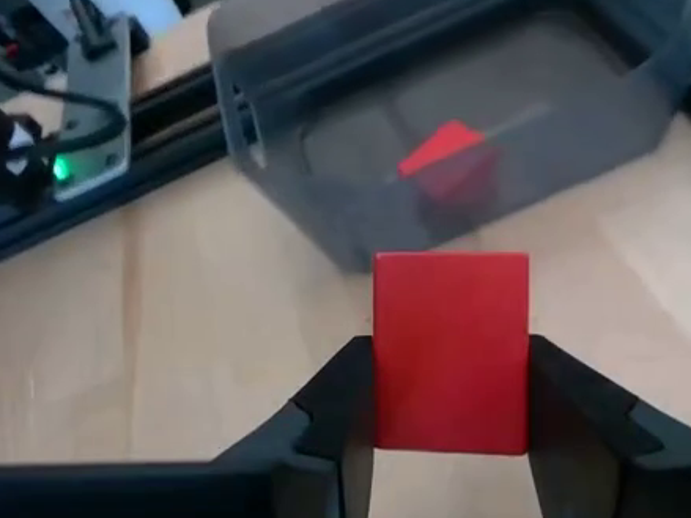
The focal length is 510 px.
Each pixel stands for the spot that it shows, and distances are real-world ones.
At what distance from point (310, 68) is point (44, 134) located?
0.692ft

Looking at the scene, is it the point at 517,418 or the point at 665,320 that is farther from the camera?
the point at 665,320

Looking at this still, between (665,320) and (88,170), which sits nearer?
(665,320)

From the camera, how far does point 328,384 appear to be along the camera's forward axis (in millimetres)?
80

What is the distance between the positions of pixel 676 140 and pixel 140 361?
0.908 feet

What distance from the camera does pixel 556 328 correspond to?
19.5 centimetres

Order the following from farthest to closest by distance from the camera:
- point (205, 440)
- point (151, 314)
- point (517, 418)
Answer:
point (151, 314) > point (205, 440) > point (517, 418)

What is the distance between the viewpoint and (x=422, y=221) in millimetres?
213

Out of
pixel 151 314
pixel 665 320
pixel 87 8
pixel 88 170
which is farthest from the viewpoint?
pixel 87 8

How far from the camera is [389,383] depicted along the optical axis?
95 mm

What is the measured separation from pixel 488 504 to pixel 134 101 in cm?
33.1

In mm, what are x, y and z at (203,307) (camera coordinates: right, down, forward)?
(-71, 25, 268)

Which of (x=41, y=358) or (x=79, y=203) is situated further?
(x=79, y=203)

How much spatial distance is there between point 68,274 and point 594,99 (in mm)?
299

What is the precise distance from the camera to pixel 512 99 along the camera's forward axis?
0.269 m

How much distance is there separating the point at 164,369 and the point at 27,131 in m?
0.197

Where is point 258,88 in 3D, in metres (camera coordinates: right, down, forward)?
(-0.043, -0.086, 0.266)

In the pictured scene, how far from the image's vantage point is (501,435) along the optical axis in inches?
3.58

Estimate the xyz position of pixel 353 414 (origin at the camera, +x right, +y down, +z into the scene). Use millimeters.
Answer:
(1, 22, 72)

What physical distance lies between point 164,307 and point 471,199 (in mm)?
169

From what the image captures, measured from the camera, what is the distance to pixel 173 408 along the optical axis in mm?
242

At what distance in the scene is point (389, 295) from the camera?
96mm

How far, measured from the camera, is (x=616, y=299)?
7.58 inches
